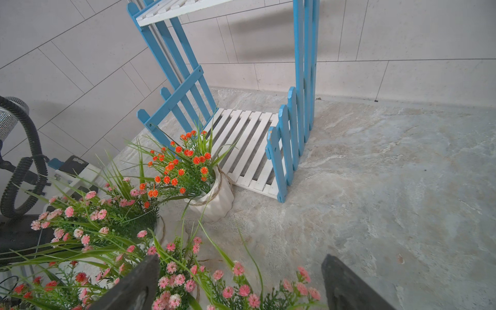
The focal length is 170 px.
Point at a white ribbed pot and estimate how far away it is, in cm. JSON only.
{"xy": [216, 201], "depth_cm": 31.9}
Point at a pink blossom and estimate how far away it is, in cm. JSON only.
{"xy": [245, 289], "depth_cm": 15.0}
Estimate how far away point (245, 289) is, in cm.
15.0
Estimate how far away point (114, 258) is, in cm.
20.0
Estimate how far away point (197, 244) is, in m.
0.209
